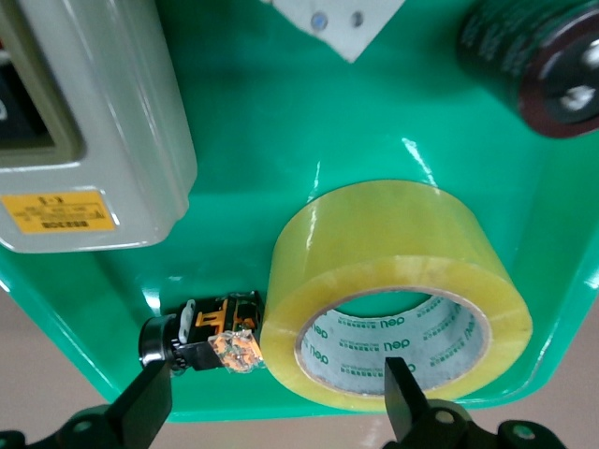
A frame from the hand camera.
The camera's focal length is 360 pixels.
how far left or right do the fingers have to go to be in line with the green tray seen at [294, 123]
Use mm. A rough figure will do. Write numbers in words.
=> right: seven millimetres
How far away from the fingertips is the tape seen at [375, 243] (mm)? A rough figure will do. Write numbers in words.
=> seventy-six millimetres
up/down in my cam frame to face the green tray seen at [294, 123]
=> up
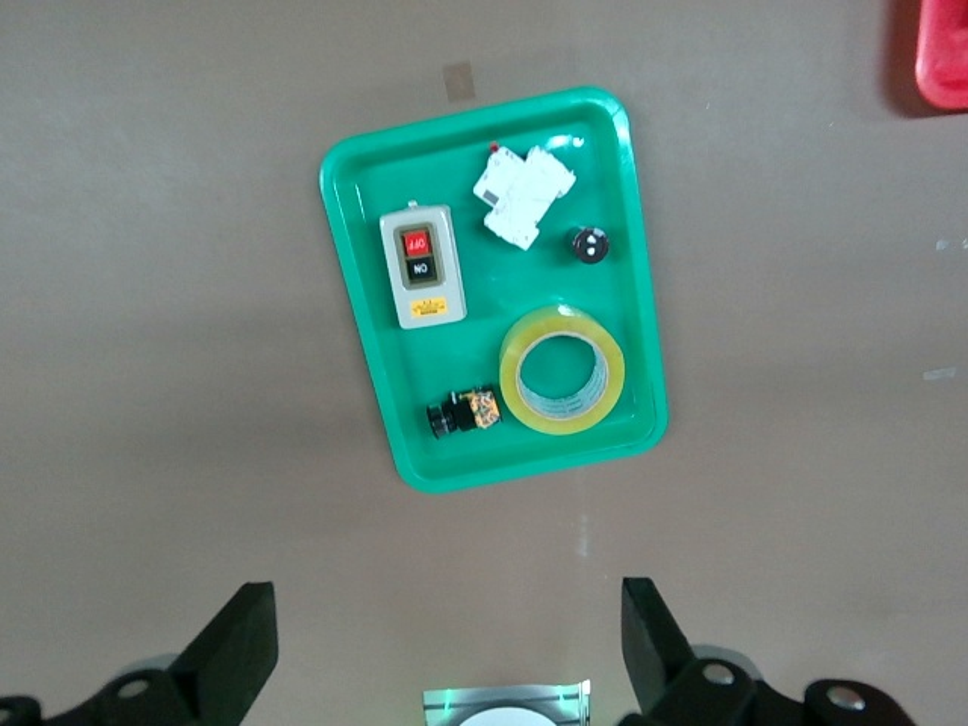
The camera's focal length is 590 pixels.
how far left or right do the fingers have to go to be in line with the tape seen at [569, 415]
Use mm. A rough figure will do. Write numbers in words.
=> right: eighty-four millimetres
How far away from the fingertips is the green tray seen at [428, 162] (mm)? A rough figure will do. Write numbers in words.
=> four hundred twenty-six millimetres
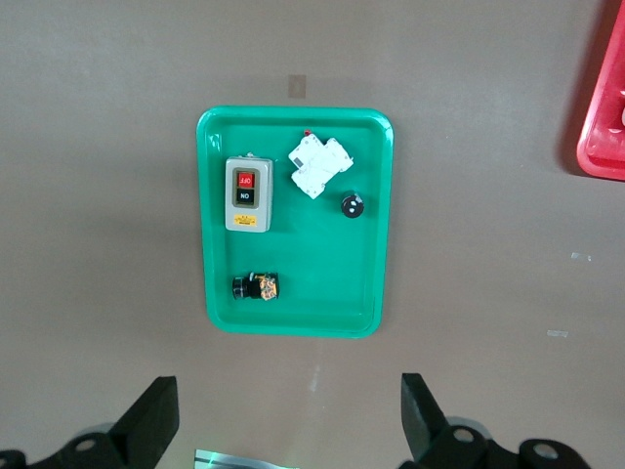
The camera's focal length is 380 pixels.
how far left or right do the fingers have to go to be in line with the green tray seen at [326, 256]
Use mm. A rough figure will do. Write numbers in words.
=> right: twenty-six millimetres
